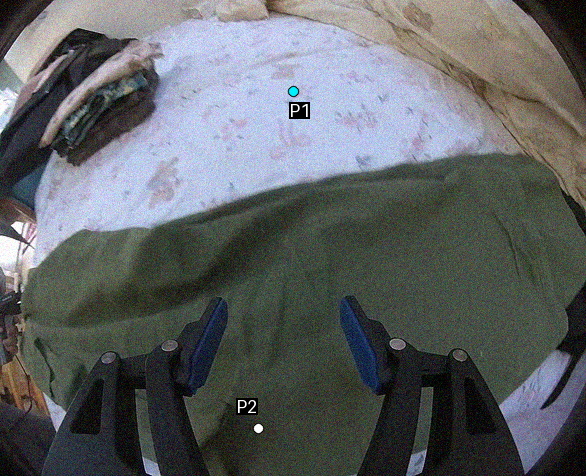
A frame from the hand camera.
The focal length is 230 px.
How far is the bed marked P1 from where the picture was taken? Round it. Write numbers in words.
Twenty-six centimetres.
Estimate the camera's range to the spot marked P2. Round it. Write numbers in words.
Fourteen centimetres.
